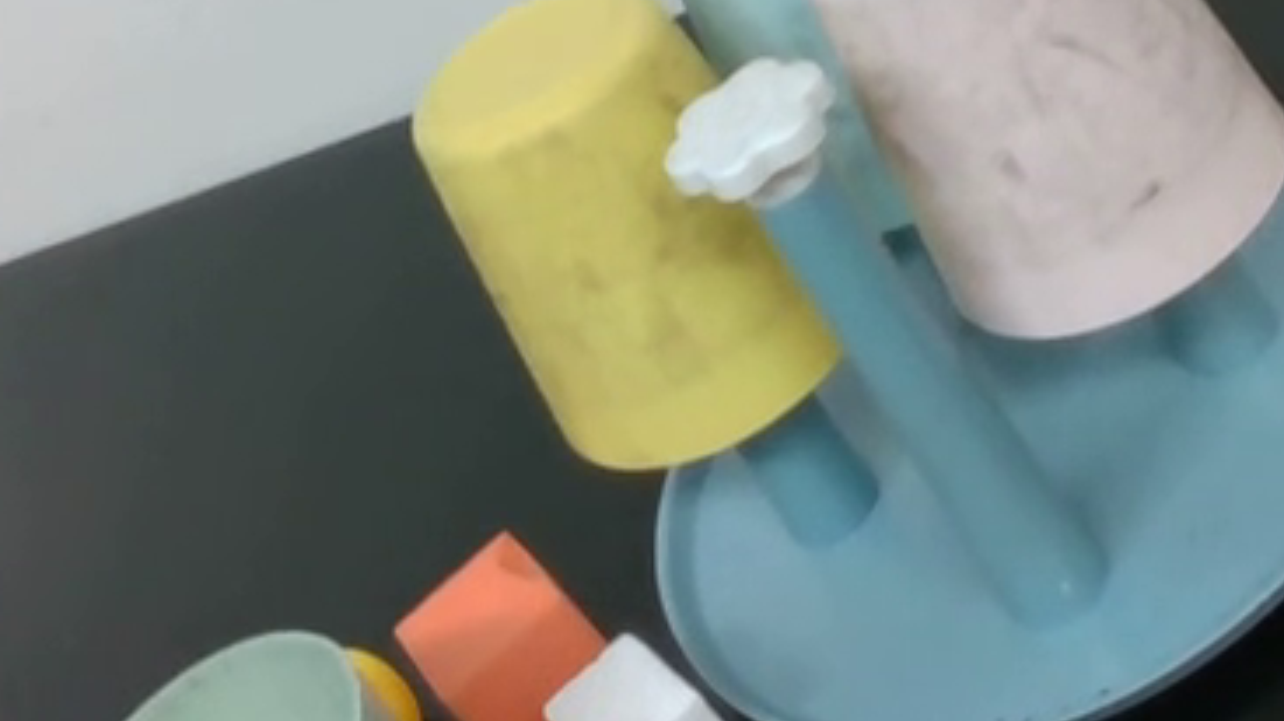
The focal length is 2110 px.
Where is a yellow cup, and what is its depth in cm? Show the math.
Pixel: (666, 334)
Opposite edges: (515, 12), (731, 444)
Size in pixels = √((731 − 515)² + (444 − 12)²) = 483 px
Physical size ≈ 9.1 cm
Depth = focal length × physical size ÷ size in pixels = 2110 × 9.1 ÷ 483 = 39.8 cm
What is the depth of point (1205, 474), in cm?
40.7
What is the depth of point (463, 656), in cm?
43.5
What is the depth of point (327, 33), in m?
0.672
